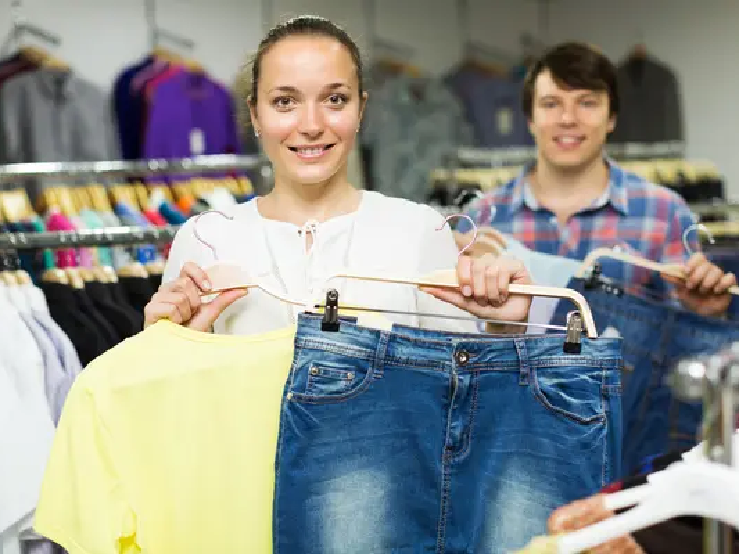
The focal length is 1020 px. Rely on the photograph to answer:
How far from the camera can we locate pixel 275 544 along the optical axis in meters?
1.39

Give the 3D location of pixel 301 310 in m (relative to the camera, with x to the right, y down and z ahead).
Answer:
(-0.10, 0.05, 1.55)

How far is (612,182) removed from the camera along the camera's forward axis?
93.2 inches

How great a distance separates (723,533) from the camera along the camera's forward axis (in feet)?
3.10

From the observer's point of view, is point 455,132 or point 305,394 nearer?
point 305,394

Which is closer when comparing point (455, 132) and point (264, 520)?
point (264, 520)

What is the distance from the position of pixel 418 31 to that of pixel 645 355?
3895mm

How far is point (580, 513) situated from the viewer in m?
1.07

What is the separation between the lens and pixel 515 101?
17.9 feet

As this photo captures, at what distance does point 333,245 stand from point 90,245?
0.72 m

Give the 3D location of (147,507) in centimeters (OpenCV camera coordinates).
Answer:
(-31, 32, 141)

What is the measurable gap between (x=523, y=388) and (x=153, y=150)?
336 cm

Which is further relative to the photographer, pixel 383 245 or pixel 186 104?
pixel 186 104

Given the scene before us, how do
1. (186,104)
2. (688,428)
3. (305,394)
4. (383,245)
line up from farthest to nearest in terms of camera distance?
(186,104), (688,428), (383,245), (305,394)

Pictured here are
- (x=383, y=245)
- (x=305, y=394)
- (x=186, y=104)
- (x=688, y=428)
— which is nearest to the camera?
(x=305, y=394)

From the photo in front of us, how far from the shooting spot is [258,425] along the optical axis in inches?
56.2

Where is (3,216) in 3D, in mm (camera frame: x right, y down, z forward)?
(-1129, -186, 3140)

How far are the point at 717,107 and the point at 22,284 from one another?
149 inches

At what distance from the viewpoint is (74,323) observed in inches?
78.7

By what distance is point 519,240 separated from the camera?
241 centimetres

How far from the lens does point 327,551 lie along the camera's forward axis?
143 cm

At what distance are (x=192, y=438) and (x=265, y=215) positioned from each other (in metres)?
0.42

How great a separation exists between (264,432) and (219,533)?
15cm
